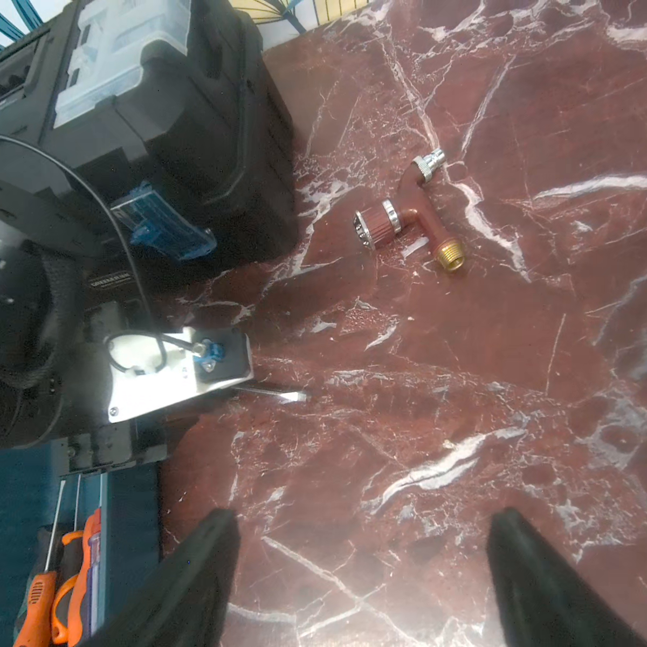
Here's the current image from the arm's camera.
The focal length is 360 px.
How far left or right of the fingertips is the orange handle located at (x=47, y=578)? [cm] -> 27.5 cm to the left
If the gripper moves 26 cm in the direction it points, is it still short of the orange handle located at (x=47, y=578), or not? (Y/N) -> N
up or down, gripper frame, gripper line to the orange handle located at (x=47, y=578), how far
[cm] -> 24.3 cm down
